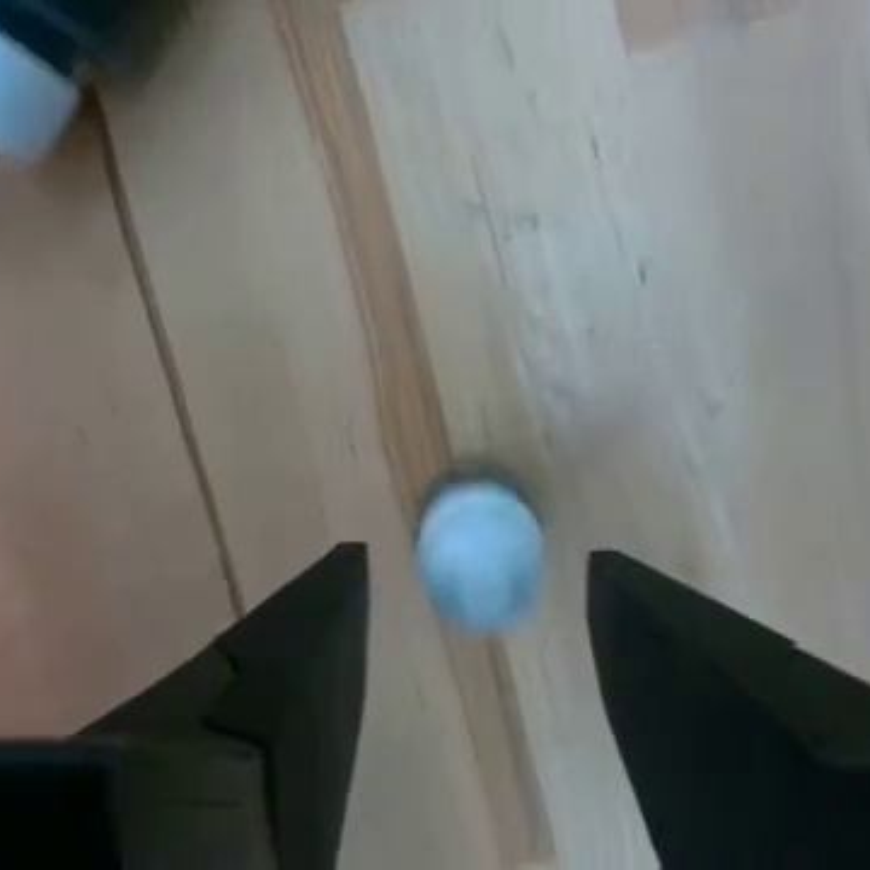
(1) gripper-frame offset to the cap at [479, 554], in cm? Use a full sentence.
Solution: In gripper coordinates, the offset from the fingertips to the cap at [479, 554] is 0.2 cm left, 1.2 cm up and 1.4 cm back.
